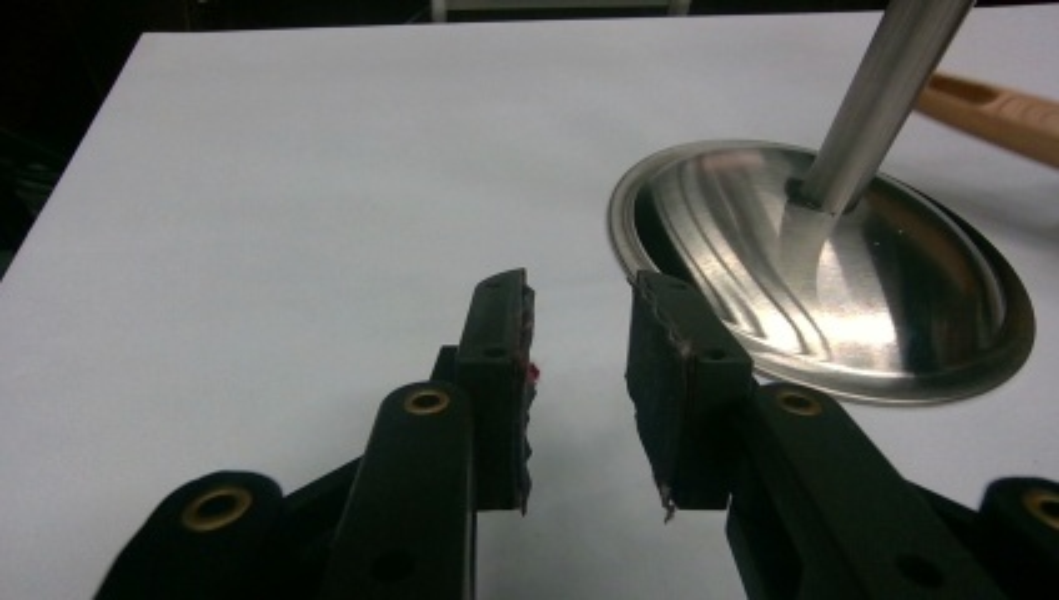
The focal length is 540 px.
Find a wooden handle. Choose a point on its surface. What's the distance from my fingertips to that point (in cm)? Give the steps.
Where the fingertips would meet: pixel (578, 332), depth ≈ 11.2 cm
Wooden handle: pixel (997, 113), depth ≈ 19.3 cm
Ahead = object depth - fingertip depth = 19.3 - 11.2 = 8.1 cm
Right of the fingertips ≈ 15.8 cm
Down from the fingertips ≈ -7.3 cm
Distance = √(ahead² + right² + down²) = √(8.1² + 15.8² + (-7.3)²) = 19.2 cm
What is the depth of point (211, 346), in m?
0.150
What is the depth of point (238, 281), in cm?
16.9
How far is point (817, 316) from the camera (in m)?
0.166
